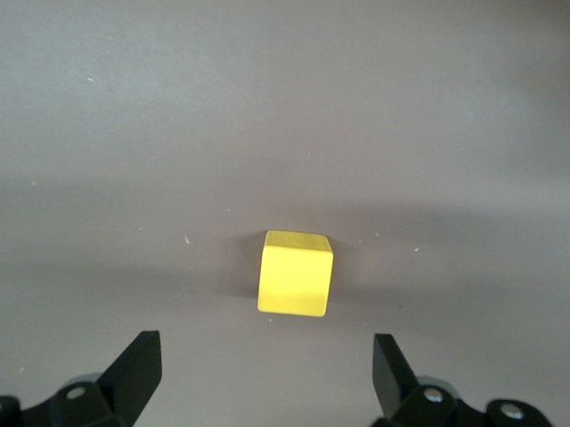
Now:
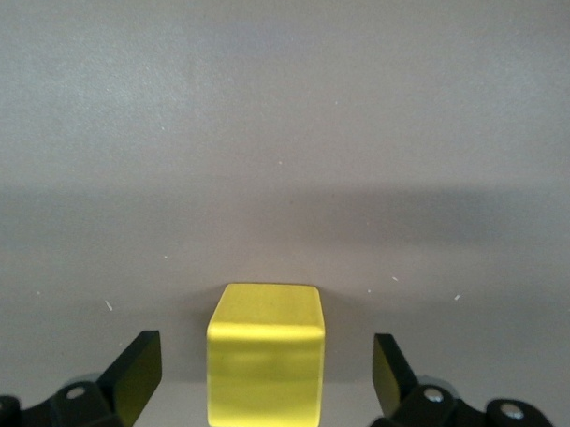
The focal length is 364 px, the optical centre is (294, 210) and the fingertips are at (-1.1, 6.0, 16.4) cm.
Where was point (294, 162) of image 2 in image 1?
[318, 154]
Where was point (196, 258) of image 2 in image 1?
[248, 212]
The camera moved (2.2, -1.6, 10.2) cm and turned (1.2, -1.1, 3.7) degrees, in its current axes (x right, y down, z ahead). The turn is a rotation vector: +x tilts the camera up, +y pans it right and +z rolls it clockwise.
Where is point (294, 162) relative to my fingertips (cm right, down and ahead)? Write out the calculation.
Same point in image 1: (318, 154)
Lens distortion: small
Corrected for the turn = (318, 154) rotated by (-1.2, 1.1, -3.7) degrees = (322, 160)
Parallax in x = 322 - 294 = 28 px
Pixels from centre = 322 - 294 = 28 px
Depth = (focal length · move right - pixels from centre · move ahead) / parallax = (364 · 2.2 - 28 · 10.2) / 28 = (800.8 - 285.6) / 28 = 515.2 / 28 = 18.4 cm
Right of the camera = (x - centre x) · depth / focal length = (294 - 294) · 18.4 / 364 = 0.0 cm
Down from the camera = (y - centre y) · depth / focal length = (162 - 210) · 18.4 / 364 = -2.4 cm
Offset = (right, down, depth) - fingertips = (0.0, -2.4, 18.4) - (-1.1, 6.0, 16.4) = (1.1, -8.4, 2.0) cm
Would the fingertips close on that exact spot? no
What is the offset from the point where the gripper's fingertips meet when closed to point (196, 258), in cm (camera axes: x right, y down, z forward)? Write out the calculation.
Same point in image 1: (248, 212)
Lens distortion: small
Corrected for the turn = (248, 212) rotated by (-1.2, 1.1, -3.7) degrees = (256, 222)
Parallax in x = 256 - 196 = 60 px
Pixels from centre = 256 - 294 = -38 px
Depth = (focal length · move right - pixels from centre · move ahead) / parallax = (364 · 2.2 - (-38) · 10.2) / 60 = (800.8 - (-387.6)) / 60 = 1188.4 / 60 = 19.8 cm
Right of the camera = (x - centre x) · depth / focal length = (196 - 294) · 19.8 / 364 = -5.3 cm
Down from the camera = (y - centre y) · depth / focal length = (258 - 210) · 19.8 / 364 = 2.6 cm
Offset = (right, down, depth) - fingertips = (-5.3, 2.6, 19.8) - (-1.1, 6.0, 16.4) = (-4.2, -3.4, 3.4) cm
Would the fingertips close on that exact spot? no
